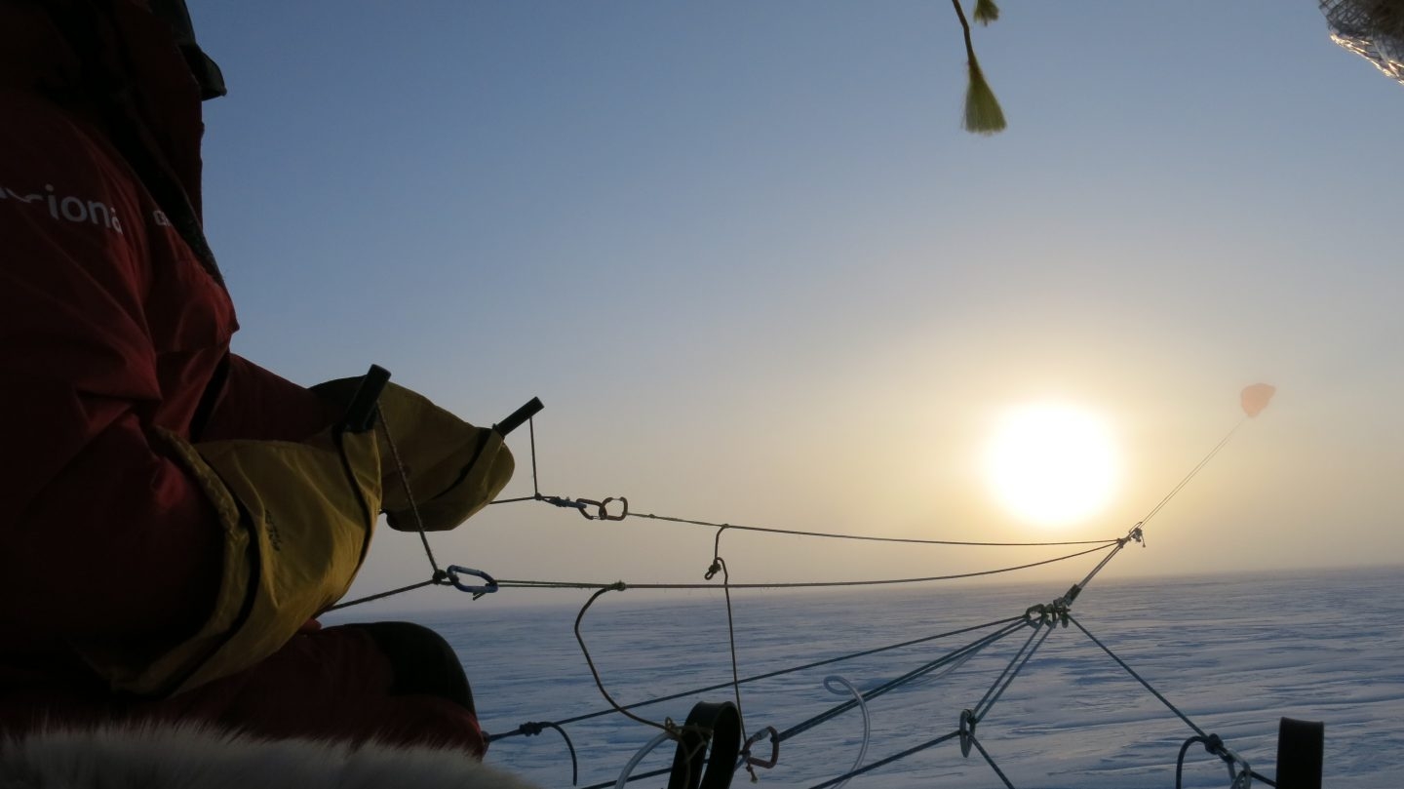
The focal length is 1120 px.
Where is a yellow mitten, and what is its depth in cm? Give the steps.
Location: (431, 457)
Edge pixels: (329, 380), (486, 503)
Span in pixels = sqrt((486 - 329)^2 + (503 - 380)^2) = 199 px
Physical span: about 23.7 cm
Distance from the camera = focal length * physical span / span in pixels = 1120 * 23.7 / 199 = 133.4 cm
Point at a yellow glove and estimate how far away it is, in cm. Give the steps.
Location: (263, 552)
Edge pixels: (153, 692), (356, 434)
Span in pixels = sqrt((356 - 153)^2 + (692 - 434)^2) = 328 px
Physical span: about 25.6 cm
Distance from the camera = focal length * physical span / span in pixels = 1120 * 25.6 / 328 = 87.4 cm
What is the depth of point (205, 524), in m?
0.82
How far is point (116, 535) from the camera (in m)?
0.78
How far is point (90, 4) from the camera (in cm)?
91.6
